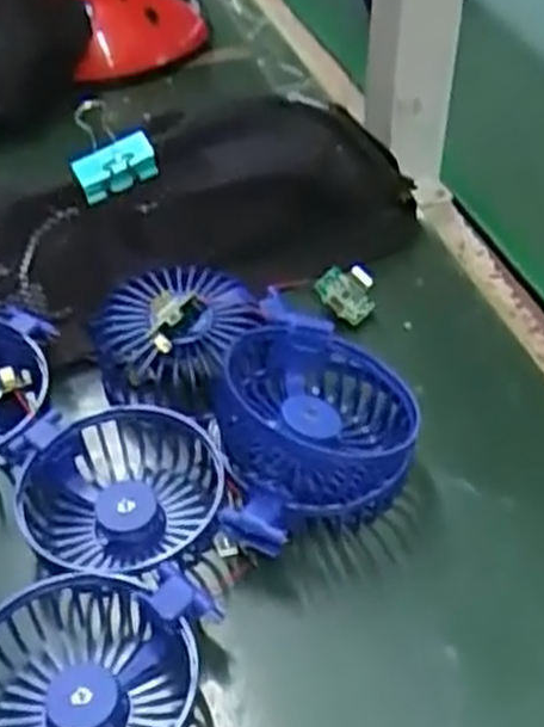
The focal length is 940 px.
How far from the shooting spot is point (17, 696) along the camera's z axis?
1.231 ft

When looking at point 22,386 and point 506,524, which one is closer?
point 506,524

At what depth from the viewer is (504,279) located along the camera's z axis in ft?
1.762

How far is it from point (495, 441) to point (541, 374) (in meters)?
0.043

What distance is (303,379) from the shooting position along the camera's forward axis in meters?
0.445

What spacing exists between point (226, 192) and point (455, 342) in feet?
0.494

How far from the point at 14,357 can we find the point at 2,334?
17 mm

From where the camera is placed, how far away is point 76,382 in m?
0.502

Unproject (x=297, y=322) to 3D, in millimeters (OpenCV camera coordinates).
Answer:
(12, -18, 437)

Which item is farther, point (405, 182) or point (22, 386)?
point (405, 182)

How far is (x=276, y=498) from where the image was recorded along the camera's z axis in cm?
39.3

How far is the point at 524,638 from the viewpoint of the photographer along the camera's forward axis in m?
0.376

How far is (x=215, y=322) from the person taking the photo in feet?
1.545

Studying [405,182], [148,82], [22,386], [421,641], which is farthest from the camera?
[148,82]

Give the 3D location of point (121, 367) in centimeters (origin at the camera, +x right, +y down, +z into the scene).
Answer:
(-7.7, 0.2, 48.8)

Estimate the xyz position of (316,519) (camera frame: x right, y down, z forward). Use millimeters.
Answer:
(19, 67, 400)

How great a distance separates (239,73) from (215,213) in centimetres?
22.0

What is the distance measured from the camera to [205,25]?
2.441 feet

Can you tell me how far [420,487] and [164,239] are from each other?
0.202m

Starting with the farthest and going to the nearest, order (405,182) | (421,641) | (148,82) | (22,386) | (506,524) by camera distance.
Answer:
(148,82) > (405,182) > (22,386) > (506,524) > (421,641)

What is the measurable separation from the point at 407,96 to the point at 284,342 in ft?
0.646

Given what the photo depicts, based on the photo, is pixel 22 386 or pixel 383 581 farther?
pixel 22 386

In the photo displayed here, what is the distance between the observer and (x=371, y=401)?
17.42 inches
